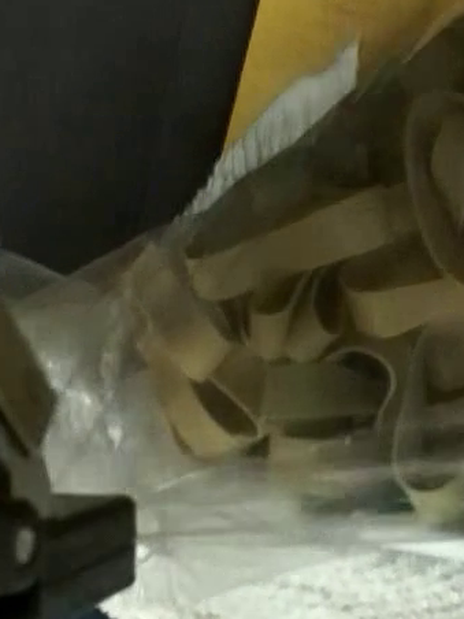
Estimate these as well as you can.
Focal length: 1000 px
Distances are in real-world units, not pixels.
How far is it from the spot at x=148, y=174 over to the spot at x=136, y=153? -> Approx. 0.012 metres.
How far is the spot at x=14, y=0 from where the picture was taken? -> Approx. 0.504 metres.
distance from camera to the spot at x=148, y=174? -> Approx. 0.515 metres.
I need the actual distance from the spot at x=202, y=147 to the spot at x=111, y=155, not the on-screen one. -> Approx. 0.049 metres.
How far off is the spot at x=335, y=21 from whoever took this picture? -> Approx. 0.451 metres.
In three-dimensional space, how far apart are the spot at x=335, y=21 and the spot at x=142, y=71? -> Approx. 0.104 metres.
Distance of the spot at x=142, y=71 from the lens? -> Approx. 0.505 metres.
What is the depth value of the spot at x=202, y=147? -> Approx. 0.505 metres.
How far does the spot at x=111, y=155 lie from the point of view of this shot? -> Approx. 0.516 metres.
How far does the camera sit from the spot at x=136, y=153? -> Approx. 0.514 metres.
